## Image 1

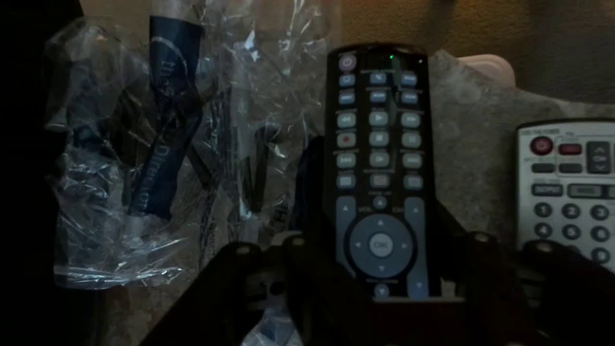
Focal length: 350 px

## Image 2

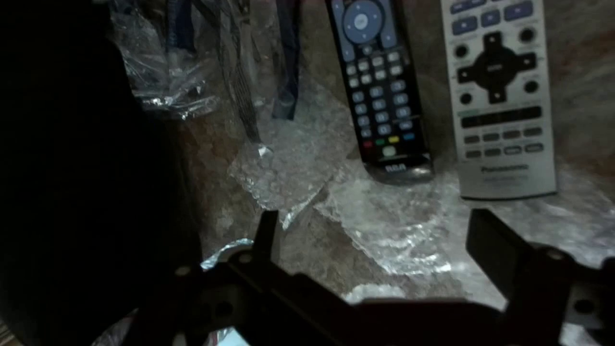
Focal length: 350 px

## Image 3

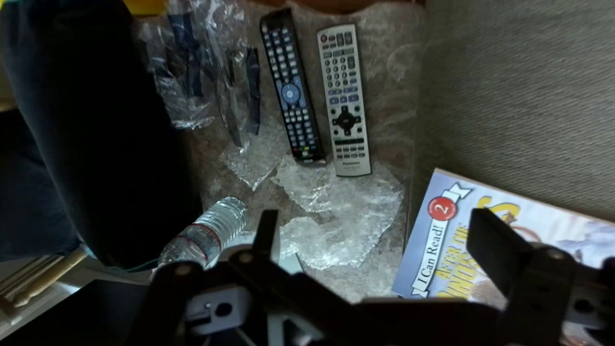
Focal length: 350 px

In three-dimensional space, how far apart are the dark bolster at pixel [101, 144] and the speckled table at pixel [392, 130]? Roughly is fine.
40 centimeters.
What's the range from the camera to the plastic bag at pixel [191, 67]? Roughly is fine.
49 centimeters.
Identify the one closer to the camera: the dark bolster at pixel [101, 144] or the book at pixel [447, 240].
The book.
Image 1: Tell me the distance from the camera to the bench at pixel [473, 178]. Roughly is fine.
18 centimeters.
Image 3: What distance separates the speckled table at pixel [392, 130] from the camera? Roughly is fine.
47 centimeters.
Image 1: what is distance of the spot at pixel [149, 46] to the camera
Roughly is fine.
19 centimeters.
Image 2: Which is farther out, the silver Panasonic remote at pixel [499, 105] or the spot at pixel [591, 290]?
The silver Panasonic remote at pixel [499, 105].
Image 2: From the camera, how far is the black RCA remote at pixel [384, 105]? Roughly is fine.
23 centimeters.
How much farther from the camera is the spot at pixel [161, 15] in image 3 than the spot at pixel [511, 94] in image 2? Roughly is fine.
29 centimeters.
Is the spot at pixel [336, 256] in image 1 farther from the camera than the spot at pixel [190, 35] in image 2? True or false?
False.
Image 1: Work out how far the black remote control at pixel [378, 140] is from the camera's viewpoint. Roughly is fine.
15 centimeters.
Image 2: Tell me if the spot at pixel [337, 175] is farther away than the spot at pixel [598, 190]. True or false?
True.
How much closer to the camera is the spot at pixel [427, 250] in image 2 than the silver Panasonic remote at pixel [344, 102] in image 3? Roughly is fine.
21 centimeters.
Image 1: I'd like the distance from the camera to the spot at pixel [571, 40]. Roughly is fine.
61 centimeters.
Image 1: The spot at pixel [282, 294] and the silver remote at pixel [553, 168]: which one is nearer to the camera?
The spot at pixel [282, 294].
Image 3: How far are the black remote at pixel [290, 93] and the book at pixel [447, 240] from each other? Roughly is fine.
27 centimeters.
